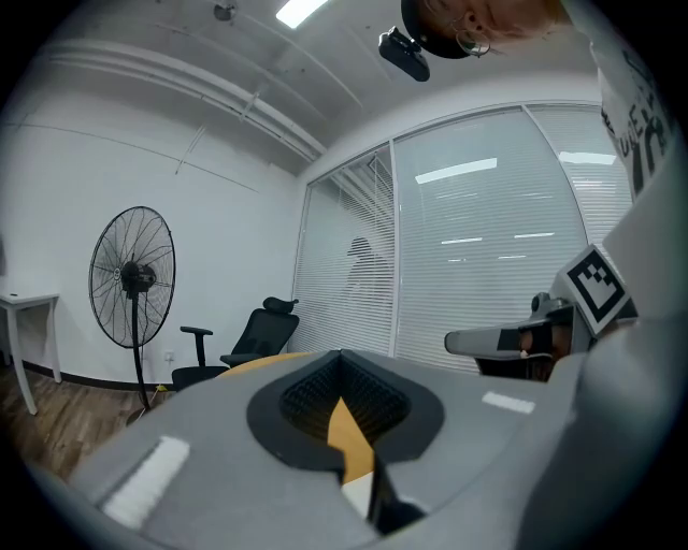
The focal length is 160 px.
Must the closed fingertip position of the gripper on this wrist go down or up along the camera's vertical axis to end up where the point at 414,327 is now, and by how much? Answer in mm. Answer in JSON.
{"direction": "down", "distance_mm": 272}

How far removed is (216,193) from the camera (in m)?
1.292

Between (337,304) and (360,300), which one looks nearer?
(360,300)

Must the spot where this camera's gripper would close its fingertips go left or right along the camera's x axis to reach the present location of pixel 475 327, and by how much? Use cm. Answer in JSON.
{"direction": "right", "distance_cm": 67.2}

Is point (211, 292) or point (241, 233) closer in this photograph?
point (211, 292)

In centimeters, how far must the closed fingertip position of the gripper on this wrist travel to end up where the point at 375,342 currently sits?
99.5

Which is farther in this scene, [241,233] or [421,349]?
[241,233]

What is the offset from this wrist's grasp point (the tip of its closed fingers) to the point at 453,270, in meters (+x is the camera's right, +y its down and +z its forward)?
(0.609, -0.056, 0.660)

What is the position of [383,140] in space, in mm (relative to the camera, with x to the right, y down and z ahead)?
(396, -1178, 1196)

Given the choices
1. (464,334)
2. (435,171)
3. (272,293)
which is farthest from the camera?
(272,293)

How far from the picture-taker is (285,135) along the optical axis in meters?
1.487

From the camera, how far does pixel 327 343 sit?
4.114 ft

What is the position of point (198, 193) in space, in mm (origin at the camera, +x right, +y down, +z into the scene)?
(-1337, -731, 1157)

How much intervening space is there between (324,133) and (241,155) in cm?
119.4

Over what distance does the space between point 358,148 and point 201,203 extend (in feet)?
5.330

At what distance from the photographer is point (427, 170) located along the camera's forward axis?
0.938 metres

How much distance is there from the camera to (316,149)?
1.728 m

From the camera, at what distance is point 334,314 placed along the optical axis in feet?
4.149

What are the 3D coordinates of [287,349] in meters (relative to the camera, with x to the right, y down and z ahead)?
(-0.548, 0.842, 1.573)

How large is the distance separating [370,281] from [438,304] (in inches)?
18.24

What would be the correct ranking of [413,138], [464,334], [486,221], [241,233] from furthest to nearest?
1. [241,233]
2. [413,138]
3. [486,221]
4. [464,334]

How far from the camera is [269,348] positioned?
1.081 meters

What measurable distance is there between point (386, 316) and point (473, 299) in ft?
1.667

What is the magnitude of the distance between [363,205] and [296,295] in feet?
3.641

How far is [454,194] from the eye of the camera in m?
0.807

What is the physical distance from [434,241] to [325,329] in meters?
1.047

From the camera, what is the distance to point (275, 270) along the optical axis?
1.740 metres
